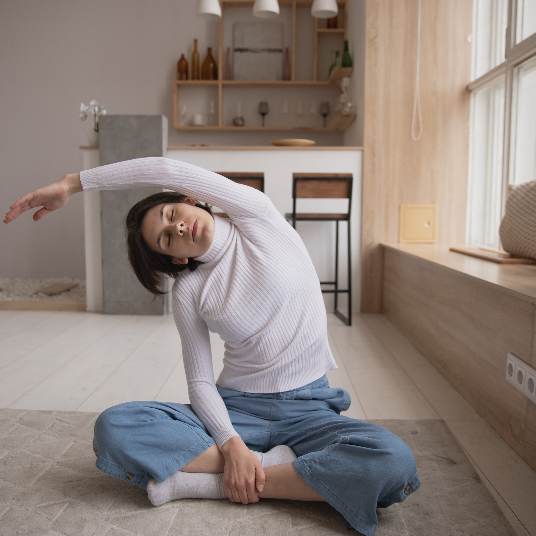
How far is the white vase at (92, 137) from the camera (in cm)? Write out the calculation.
Edges: (92, 129), (93, 147)
Real size ≈ 12.6 cm
Size in pixels = √((93 − 92)² + (147 − 129)²) = 18 px
Focal length ≈ 490 px
Depth = focal length × real size ÷ size in pixels = 490 × 12.6 ÷ 18 = 343.0 cm
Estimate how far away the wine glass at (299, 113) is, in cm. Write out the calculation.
Edges: (299, 100), (299, 126)
Real size ≈ 26.3 cm
Size in pixels = 126 − 100 = 26 px
Depth = focal length × real size ÷ size in pixels = 490 × 26.3 ÷ 26 = 495.7 cm
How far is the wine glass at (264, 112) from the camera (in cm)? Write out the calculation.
Edges: (263, 101), (263, 126)
Real size ≈ 24.8 cm
Size in pixels = 126 − 101 = 25 px
Depth = focal length × real size ÷ size in pixels = 490 × 24.8 ÷ 25 = 486.1 cm
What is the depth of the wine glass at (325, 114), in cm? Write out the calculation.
Edges: (324, 101), (324, 126)
Real size ≈ 24.5 cm
Size in pixels = 126 − 101 = 25 px
Depth = focal length × real size ÷ size in pixels = 490 × 24.5 ÷ 25 = 480.2 cm
